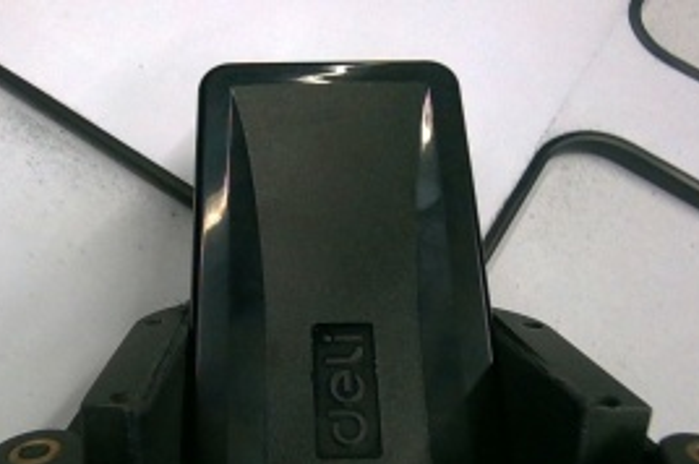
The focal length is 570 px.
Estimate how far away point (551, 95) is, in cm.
16.2
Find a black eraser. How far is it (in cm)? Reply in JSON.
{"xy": [340, 324], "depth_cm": 8.2}
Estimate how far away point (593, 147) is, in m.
0.157
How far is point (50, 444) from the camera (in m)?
0.064
